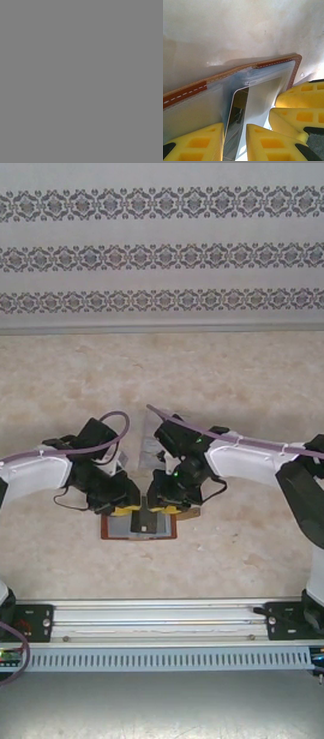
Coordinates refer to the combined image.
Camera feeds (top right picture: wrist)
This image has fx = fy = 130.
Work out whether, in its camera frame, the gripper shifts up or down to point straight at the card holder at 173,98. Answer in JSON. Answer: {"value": "up"}
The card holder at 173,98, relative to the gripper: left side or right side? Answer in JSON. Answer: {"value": "left"}
